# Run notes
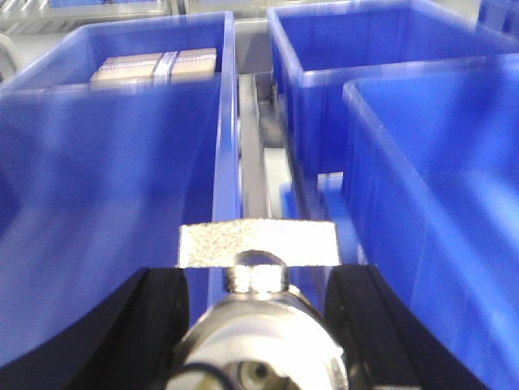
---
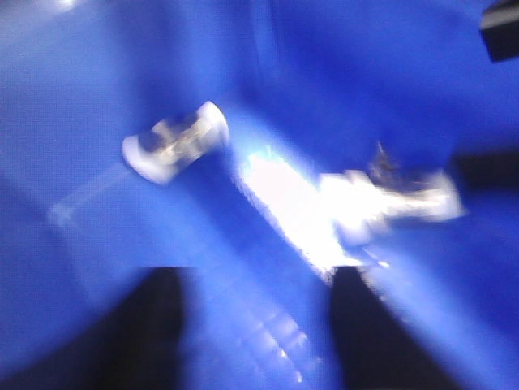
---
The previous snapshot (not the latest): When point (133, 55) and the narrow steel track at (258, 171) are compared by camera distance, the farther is point (133, 55).
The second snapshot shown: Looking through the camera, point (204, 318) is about 30.6 centimetres away.
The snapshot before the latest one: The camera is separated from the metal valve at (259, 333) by 9.5 centimetres.
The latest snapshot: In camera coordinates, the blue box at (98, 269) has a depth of 34.2 centimetres.
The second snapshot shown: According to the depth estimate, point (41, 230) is 34.4 centimetres from the camera.
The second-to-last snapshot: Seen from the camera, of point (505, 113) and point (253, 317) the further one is point (505, 113).
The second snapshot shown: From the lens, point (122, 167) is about 39.6 centimetres away.
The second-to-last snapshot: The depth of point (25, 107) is 52.9 centimetres.
